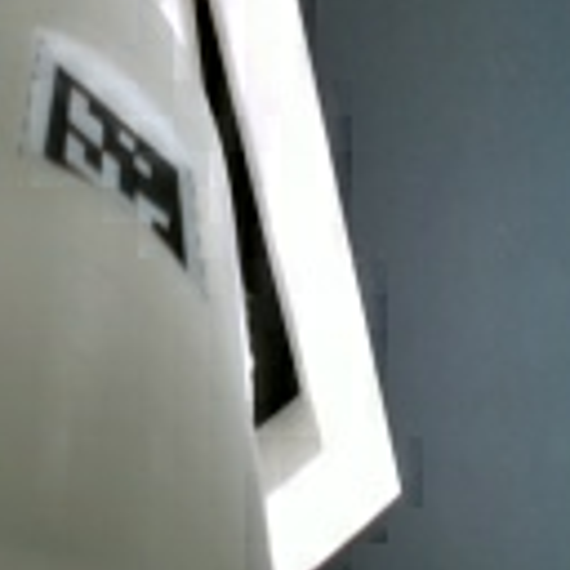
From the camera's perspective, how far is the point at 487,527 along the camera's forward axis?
0.890 feet

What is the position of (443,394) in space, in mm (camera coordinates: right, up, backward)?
(56, -22, -259)

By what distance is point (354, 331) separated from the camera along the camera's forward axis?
0.701 ft

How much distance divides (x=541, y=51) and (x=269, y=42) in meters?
0.105

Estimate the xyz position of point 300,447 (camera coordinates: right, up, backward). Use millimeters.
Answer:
(5, -29, -225)

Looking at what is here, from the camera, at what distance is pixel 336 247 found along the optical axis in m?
0.208

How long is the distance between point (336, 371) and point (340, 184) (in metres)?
0.043

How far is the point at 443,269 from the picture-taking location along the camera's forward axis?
25.2 centimetres

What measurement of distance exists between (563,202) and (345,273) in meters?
0.094

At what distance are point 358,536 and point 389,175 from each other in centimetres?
7.5

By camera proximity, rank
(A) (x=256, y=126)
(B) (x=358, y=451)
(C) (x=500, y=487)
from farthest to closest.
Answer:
(C) (x=500, y=487), (B) (x=358, y=451), (A) (x=256, y=126)

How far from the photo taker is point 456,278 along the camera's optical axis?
0.254m

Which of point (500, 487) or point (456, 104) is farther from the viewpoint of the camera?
point (500, 487)

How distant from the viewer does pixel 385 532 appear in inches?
10.31

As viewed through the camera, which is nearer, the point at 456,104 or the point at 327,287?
the point at 327,287

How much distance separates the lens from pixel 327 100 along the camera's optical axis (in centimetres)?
23.5

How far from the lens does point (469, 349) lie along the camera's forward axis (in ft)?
0.850

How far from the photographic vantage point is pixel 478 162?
0.250 meters

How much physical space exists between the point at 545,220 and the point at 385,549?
3.42 inches

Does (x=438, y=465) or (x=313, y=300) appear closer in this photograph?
(x=313, y=300)

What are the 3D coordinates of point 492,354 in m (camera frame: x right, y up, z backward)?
(0.074, -0.014, -0.261)

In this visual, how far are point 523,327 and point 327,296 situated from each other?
0.295ft

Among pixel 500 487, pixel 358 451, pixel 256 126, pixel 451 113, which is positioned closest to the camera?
pixel 256 126
